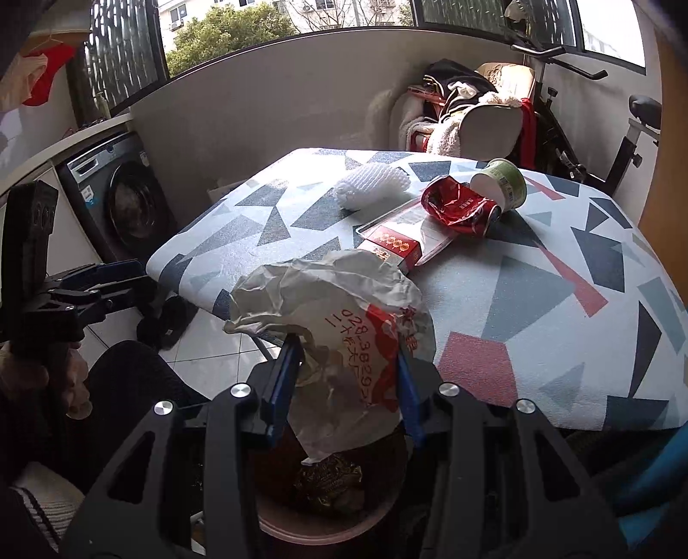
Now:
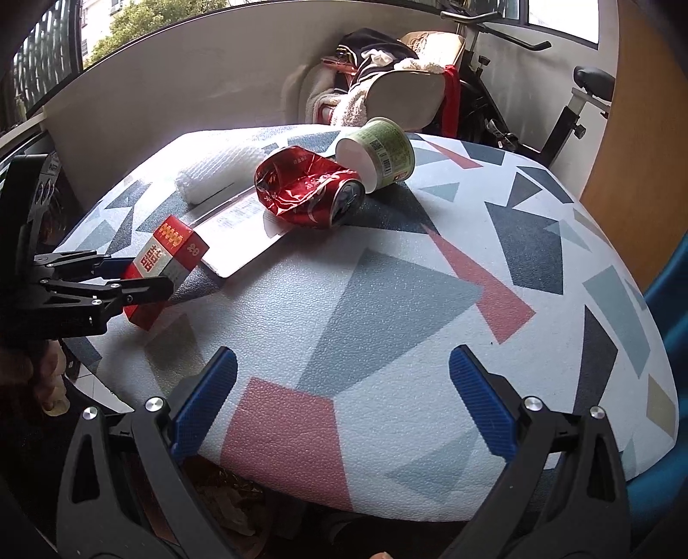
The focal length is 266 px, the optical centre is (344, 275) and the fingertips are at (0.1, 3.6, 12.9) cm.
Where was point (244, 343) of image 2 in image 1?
[439, 311]
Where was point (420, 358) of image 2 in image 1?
[546, 323]
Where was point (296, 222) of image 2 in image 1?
[460, 232]
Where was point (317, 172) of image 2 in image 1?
[464, 197]
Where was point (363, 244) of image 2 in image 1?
[501, 252]
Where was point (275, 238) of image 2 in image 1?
[447, 242]
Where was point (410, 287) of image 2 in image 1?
[534, 280]
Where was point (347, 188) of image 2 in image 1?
[494, 211]
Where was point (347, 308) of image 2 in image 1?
[500, 291]
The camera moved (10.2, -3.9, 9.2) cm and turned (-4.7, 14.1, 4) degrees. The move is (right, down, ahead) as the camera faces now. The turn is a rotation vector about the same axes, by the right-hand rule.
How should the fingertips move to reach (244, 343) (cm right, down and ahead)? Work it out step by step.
In image 1: (439, 311)
Lens distortion: too large to triangulate
Depth by eye ≈ 17.4 cm
Right of the camera ≈ -7.1 cm
Down from the camera ≈ 4.8 cm
Offset = (right, down, depth) − fingertips = (-7.1, 4.8, 17.4) − (0.1, 3.6, 12.9) = (-7.2, 1.2, 4.5) cm
Is that point where the fingertips would close? no
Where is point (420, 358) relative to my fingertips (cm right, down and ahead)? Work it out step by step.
In image 1: (546, 323)
Lens distortion: significant, but it mostly cancels in the depth
With the camera's turn undone = (546, 323) rotated by (4.7, -14.1, -4) degrees = (458, 286)
Shift in y = 286 − 358 = -72 px
Pixels from centre = 286 − 275 = 11 px
Depth = (focal length × move down − pixels from centre × move ahead) / shift = (266 × (-3.9) − 11 × 9.2) / (-72) = (-1037.4 − 101.2) / (-72) = -1138.6 / (-72) = 15.8 cm
Right of the camera ≈ 4.9 cm
Down from the camera ≈ 5.3 cm
Offset = (right, down, depth) − fingertips = (4.9, 5.3, 15.8) − (0.1, 3.6, 12.9) = (4.8, 1.7, 2.9) cm
Is that point where the fingertips would close? no
